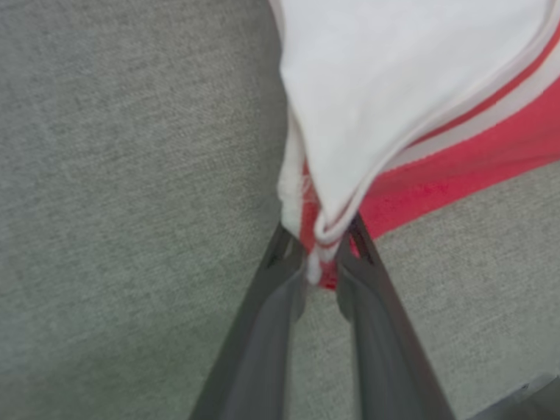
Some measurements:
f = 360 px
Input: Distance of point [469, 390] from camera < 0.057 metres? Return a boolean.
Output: false
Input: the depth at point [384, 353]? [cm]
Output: Close to 6.3 centimetres.
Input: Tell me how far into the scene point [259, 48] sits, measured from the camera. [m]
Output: Around 0.105 metres.
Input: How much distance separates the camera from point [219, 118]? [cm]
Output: About 10.6 centimetres from the camera.
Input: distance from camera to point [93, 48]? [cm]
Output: 10.0 centimetres, roughly.
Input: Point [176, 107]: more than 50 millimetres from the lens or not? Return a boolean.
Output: true
